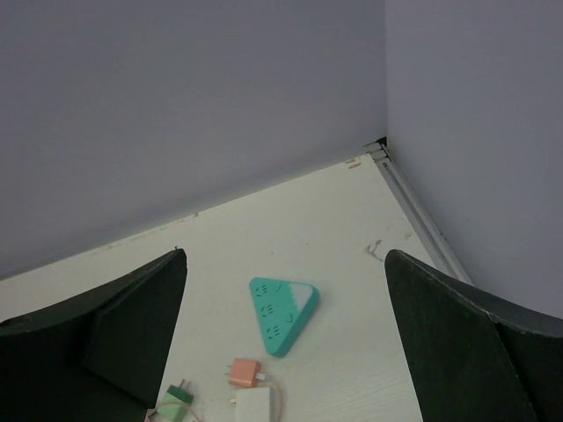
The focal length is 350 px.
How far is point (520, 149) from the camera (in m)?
0.404
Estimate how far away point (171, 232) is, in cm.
83.0
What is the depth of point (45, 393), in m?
0.063
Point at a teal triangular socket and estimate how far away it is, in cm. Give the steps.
Location: (281, 315)
Endpoints: (277, 357), (285, 280)
Span in pixels = √((285 − 277)² + (357 − 280)²) = 77 px
Physical span ≈ 13.1 cm
Depth = focal length × physical span ÷ span in pixels = 350 × 13.1 ÷ 77 = 59.5 cm
